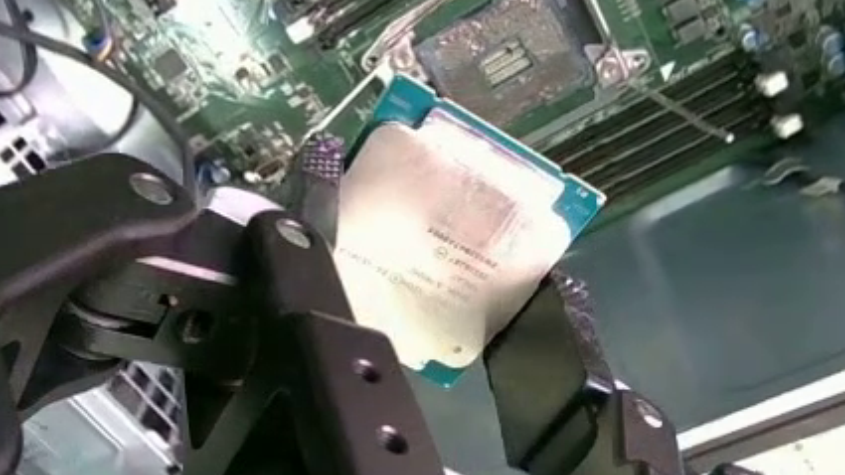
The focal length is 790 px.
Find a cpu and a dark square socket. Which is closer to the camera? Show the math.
Cpu: at (450, 233), depth ≈ 14.3 cm
Dark square socket: at (515, 36), depth ≈ 31.8 cm
Comparison: 14.3 < 31.8
Closer: cpu
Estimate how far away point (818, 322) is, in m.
0.254
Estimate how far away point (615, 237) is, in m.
0.356
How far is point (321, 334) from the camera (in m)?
0.089
